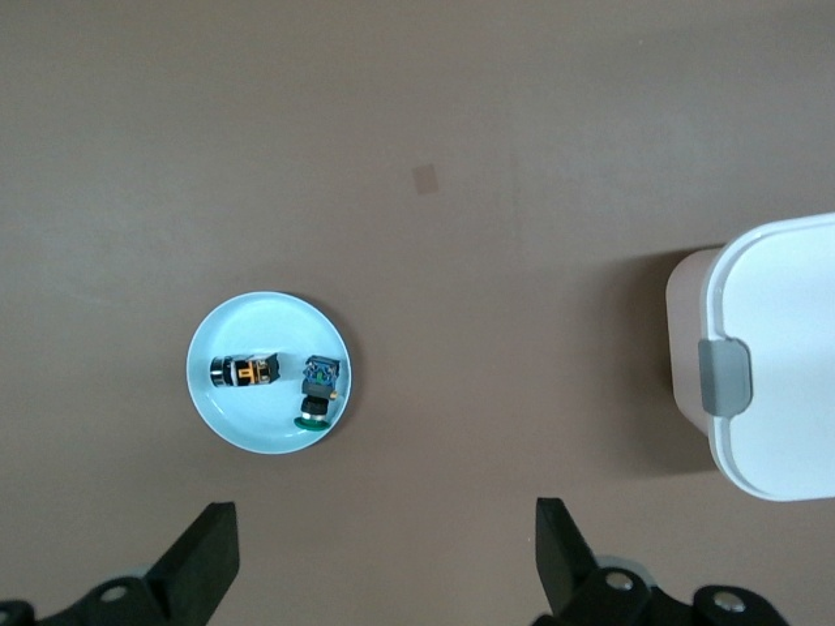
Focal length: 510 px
To grasp the blue plate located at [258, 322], the jaws have to slide left.
Counting only the direction the gripper points, the blue plate is ahead of the jaw tips by 410 millimeters.
The gripper, to aim squarely at the blue plate, must move in the image up.
